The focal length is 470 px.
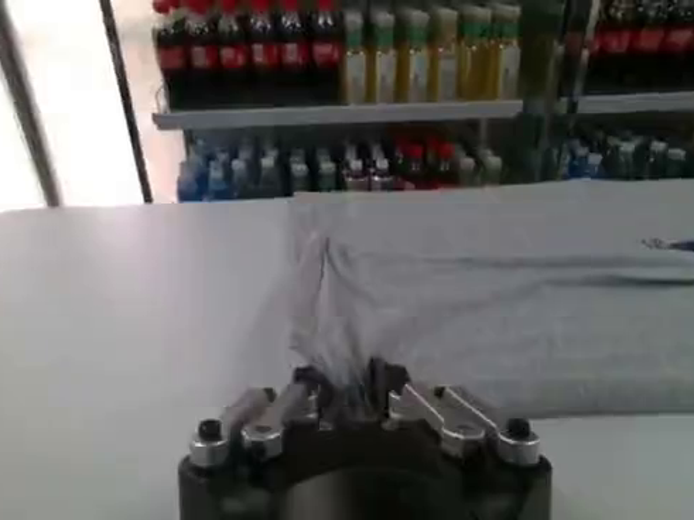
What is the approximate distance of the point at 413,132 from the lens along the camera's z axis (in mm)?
1213

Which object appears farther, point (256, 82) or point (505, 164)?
point (505, 164)

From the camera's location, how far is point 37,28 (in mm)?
1564

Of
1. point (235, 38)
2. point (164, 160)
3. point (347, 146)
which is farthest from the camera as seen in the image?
point (164, 160)

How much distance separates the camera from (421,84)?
1.11 metres

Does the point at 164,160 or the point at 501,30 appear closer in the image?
the point at 501,30

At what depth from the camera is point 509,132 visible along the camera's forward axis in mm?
1232

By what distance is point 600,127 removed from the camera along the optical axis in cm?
125.4

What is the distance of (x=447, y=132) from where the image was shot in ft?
4.04

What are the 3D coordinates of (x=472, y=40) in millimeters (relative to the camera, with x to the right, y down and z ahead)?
(292, -512, 1105)

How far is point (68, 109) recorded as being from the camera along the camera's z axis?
1.70m

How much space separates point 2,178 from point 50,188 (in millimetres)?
223

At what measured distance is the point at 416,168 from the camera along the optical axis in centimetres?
119.9

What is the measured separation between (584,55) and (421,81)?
1.119 ft

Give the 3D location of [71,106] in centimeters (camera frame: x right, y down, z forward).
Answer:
(-104.0, -57.9, 169.9)

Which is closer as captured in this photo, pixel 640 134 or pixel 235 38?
pixel 235 38

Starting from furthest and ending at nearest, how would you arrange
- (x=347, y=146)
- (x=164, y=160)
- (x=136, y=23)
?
(x=164, y=160) → (x=136, y=23) → (x=347, y=146)

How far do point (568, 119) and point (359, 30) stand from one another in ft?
1.71

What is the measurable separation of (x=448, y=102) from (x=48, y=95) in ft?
4.84

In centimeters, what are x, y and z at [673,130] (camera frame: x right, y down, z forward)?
(84.9, -33.7, 125.9)

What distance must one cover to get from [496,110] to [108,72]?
1368 mm

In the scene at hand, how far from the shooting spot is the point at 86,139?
1763mm

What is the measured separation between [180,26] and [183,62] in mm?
76
